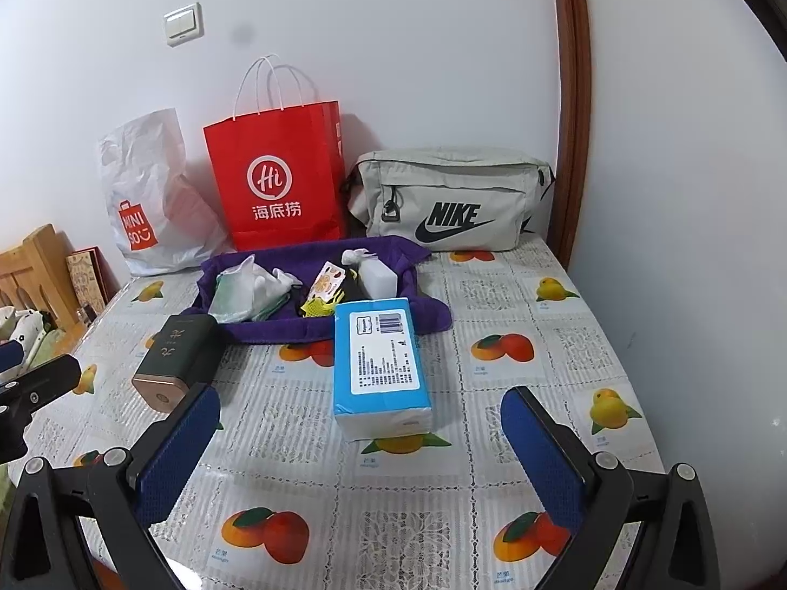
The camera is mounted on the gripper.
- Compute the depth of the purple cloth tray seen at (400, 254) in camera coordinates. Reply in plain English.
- About 53.3 cm from the camera.
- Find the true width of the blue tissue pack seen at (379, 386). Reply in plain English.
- 8.5 cm, roughly.
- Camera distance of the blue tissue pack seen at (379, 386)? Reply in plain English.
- Roughly 30.1 cm.
